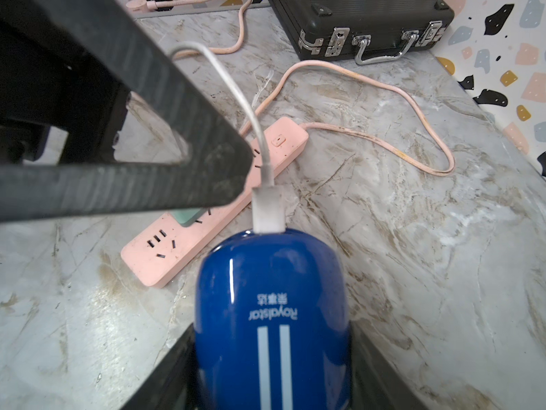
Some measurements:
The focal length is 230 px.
**Question:** Which has more distance from the camera: the pink plastic power strip at (164,248) or the glossy blue electric shaver at (271,301)? Reply in plain English.
**Answer:** It's the pink plastic power strip.

**Question:** How far is the spot at (331,39) from where the picture was taken? Reply in plain English.
**Answer:** Around 0.341 metres.

**Question:** How far away from the viewer does the spot at (6,353) sit? Reply in plain English.
**Answer:** It's 0.183 metres away.

**Question:** The spot at (370,34) is less than 0.8 metres from camera, true? Reply YES or NO.
**Answer:** YES

**Question:** Hey, which is nearer the camera, the spot at (190,276) or the spot at (242,395)? Reply in plain English.
**Answer:** The spot at (242,395) is closer.

**Question:** Pick the nearer of the spot at (430,177) and the spot at (91,306). Reply in plain English.
**Answer:** That would be the spot at (91,306).

